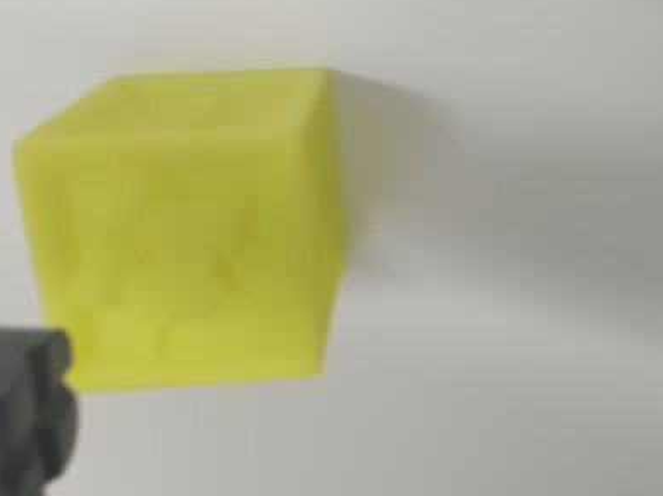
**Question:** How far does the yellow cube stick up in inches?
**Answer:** Roughly 2.1 inches

